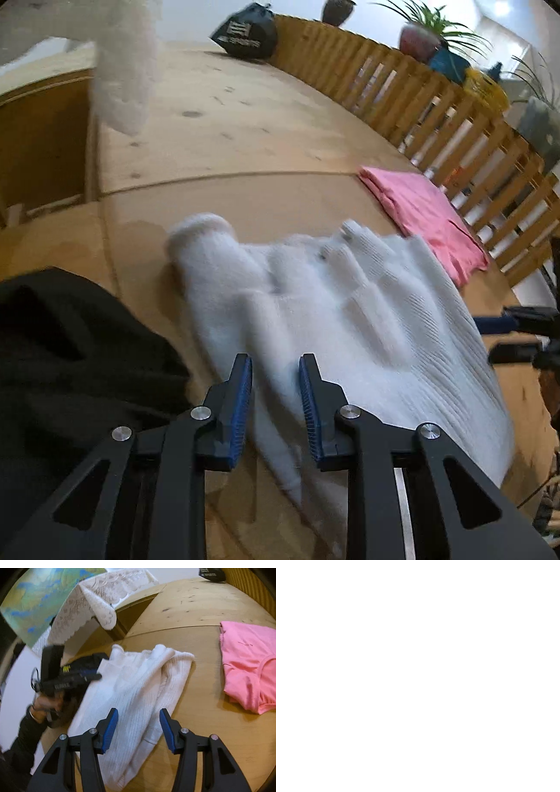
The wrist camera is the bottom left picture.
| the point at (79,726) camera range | 6.1 inches. |
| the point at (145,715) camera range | 5.4 inches. |
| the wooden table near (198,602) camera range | 13.0 inches. |
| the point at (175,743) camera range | 2.6 inches. |
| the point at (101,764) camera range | 4.7 inches. |
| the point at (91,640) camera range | 36.8 inches. |
